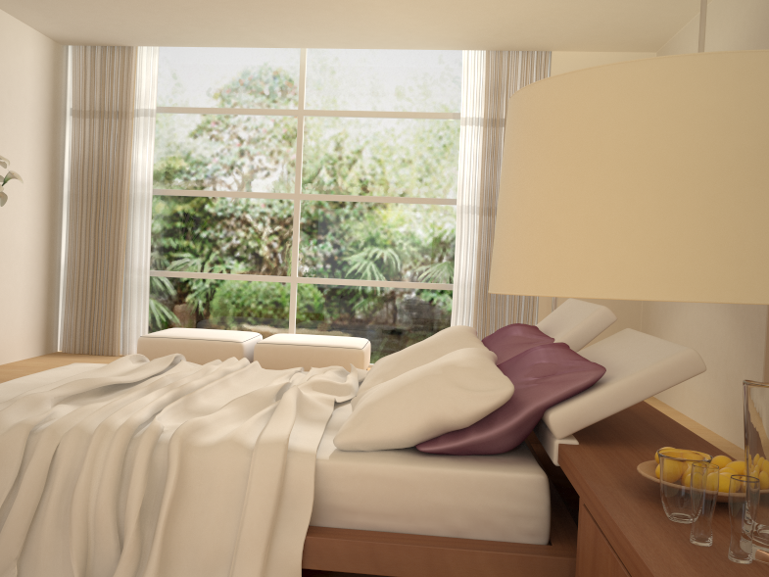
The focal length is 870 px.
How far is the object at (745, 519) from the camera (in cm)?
160.4
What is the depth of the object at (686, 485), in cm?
185.2
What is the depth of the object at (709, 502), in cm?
169.8
